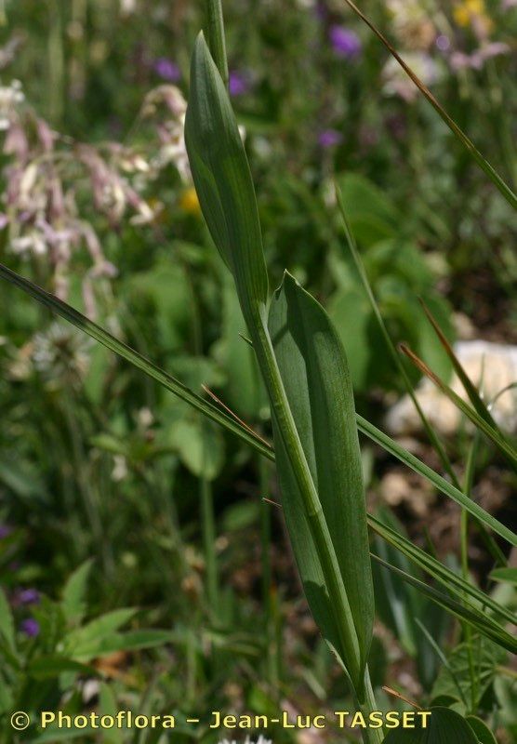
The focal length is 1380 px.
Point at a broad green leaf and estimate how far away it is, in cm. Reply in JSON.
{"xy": [324, 458], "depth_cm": 28.8}
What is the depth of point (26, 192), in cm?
45.4
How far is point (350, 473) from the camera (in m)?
0.28
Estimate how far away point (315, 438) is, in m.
0.29
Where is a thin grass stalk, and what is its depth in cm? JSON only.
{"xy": [391, 346], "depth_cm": 34.3}
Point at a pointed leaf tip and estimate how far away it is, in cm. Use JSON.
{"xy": [224, 180], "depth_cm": 26.0}
